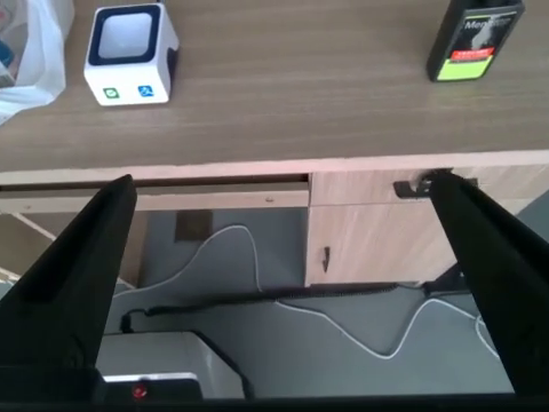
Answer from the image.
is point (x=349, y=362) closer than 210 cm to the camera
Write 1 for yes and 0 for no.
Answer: 1
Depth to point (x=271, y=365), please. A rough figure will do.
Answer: approximately 102 cm
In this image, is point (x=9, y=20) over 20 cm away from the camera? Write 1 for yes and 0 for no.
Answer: 1
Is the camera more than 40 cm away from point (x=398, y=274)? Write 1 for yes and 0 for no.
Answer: 1
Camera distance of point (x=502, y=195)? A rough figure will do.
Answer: approximately 55 cm
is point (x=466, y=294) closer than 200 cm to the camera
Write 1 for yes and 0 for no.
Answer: 1
